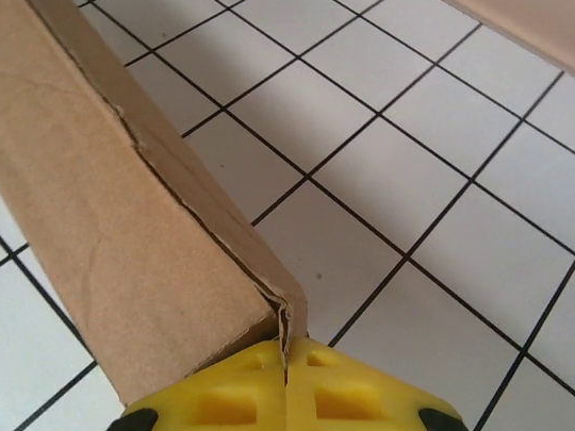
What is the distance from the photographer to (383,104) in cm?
39.2

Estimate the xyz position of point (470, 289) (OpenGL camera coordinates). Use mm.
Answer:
(134, -55, -311)

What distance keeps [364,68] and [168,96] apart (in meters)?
0.191

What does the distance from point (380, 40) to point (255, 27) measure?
131mm

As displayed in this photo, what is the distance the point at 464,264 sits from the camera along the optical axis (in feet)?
1.052

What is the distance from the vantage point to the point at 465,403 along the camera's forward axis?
272mm

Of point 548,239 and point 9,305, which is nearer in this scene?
point 9,305

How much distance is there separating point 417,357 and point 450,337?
29mm

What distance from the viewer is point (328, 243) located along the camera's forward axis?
31.7 cm

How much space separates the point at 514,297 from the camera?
1.024 feet

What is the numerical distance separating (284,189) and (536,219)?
20.7 centimetres

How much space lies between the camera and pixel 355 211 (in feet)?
1.092

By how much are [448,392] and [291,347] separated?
23.3 centimetres

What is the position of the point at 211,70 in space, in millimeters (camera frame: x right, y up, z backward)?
(-72, 136, -391)

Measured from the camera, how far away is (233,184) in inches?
13.08

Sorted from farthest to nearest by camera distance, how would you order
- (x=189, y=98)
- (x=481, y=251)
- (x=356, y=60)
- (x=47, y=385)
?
(x=356, y=60) → (x=189, y=98) → (x=481, y=251) → (x=47, y=385)

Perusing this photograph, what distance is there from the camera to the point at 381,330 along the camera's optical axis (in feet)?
0.949

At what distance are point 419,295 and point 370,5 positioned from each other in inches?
13.02

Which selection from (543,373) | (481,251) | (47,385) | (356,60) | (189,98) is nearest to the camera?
(47,385)

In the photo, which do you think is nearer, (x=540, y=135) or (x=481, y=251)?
(x=481, y=251)

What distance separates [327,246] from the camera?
316 millimetres

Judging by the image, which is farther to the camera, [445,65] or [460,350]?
[445,65]

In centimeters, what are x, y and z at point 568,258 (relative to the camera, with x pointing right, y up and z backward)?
(22.0, -3.3, -33.3)
